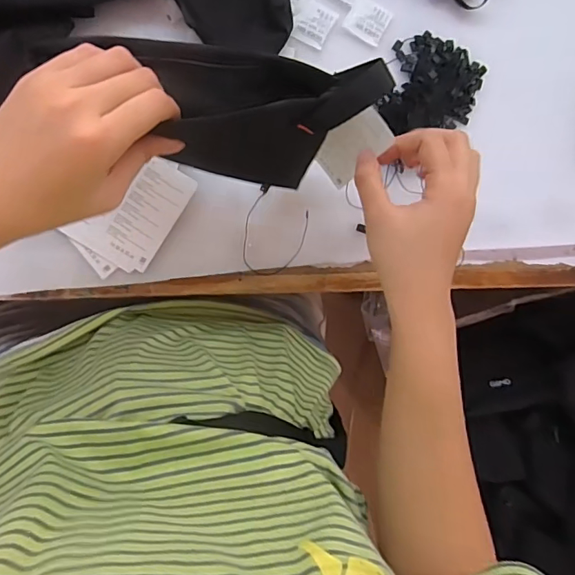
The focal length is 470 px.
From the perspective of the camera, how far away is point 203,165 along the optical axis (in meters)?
0.289

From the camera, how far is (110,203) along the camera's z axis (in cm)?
24.9

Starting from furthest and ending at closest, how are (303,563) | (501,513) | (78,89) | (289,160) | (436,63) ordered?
(501,513) > (436,63) > (289,160) > (303,563) > (78,89)

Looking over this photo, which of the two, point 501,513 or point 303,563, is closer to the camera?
point 303,563

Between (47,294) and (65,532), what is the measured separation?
0.198 m

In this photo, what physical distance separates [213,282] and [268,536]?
205mm

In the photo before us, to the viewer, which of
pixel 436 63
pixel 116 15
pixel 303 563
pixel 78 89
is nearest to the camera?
pixel 78 89

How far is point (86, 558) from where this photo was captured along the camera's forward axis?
245 millimetres

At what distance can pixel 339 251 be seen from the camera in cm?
44.0

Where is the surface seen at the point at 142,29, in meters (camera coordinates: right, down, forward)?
(-0.127, -0.227, 0.365)

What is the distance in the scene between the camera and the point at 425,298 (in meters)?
0.328

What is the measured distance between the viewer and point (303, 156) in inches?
11.39

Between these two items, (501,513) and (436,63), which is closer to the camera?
(436,63)

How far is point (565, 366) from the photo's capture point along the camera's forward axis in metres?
0.703

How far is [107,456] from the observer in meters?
0.312

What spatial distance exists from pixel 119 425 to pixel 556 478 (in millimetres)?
680

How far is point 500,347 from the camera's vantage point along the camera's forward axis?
735 millimetres

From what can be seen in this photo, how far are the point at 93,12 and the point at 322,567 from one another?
419 mm

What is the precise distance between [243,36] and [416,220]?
209 millimetres

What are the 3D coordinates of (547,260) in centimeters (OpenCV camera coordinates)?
(24.7, -3.4, 49.7)

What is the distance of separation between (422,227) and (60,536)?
0.893 ft

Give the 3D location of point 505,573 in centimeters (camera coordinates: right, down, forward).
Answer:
(12.7, 16.6, 34.1)

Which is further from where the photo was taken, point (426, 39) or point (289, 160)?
point (426, 39)
